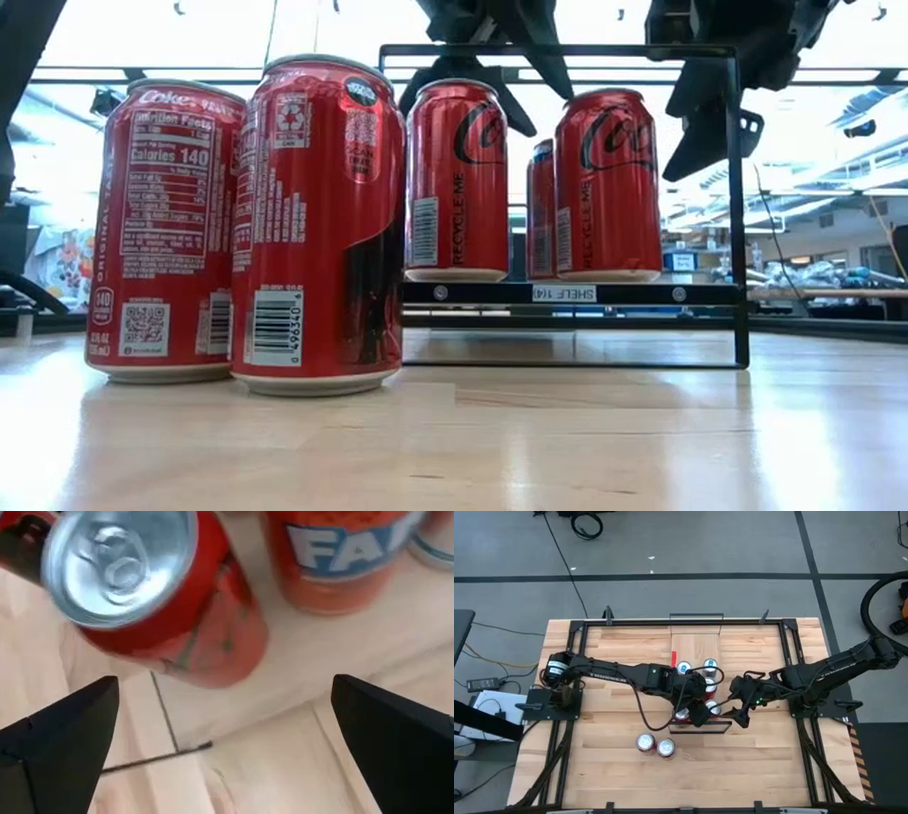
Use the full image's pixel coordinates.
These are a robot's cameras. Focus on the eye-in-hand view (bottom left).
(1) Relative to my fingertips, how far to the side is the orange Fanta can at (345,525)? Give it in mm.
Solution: 36 mm to the right
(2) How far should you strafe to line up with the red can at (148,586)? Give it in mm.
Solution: 24 mm to the left
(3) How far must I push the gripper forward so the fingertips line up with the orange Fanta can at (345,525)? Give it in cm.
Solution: About 1.4 cm
